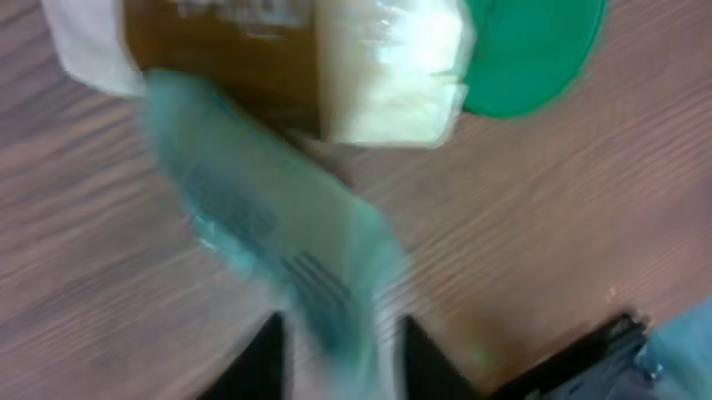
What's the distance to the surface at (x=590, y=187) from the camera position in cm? 27.8
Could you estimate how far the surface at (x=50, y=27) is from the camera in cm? 14.7
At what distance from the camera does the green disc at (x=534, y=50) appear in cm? 12.3
